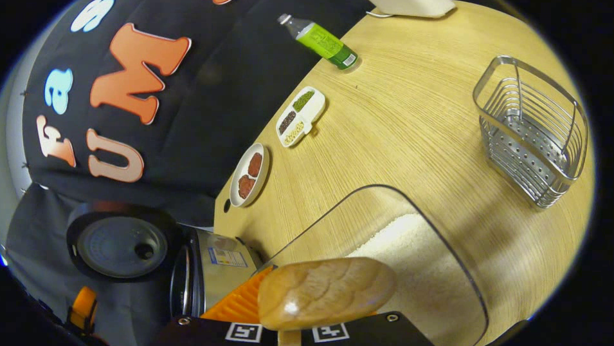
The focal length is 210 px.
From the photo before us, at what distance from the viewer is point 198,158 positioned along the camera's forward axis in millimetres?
742

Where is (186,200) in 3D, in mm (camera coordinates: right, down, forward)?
(-583, 149, 872)

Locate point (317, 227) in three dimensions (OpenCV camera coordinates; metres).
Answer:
(0.017, 0.093, 0.303)

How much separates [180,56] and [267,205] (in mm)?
578

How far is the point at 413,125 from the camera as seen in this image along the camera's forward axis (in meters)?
0.24

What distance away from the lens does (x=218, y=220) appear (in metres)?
0.74

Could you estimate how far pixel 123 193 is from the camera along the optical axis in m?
0.70

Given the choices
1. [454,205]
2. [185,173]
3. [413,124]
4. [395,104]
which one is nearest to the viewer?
[454,205]

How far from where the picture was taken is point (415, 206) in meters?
0.20

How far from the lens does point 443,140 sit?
20.1cm

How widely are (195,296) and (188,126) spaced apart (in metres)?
0.65

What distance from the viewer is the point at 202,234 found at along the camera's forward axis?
298 mm

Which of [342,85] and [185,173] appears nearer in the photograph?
[342,85]

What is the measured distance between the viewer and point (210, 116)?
2.097 feet

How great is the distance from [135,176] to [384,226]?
37.97 inches

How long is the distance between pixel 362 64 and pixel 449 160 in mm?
318

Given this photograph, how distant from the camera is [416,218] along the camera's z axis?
0.20m

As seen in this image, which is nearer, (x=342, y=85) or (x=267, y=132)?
(x=342, y=85)

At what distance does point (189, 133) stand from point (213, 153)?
0.14 m

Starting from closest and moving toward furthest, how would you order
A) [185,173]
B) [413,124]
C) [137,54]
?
1. [413,124]
2. [137,54]
3. [185,173]

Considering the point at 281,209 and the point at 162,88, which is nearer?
the point at 281,209

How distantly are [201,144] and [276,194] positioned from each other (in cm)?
44.8

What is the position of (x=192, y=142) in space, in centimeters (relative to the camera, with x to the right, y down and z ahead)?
(-42.6, -13.5, 68.2)
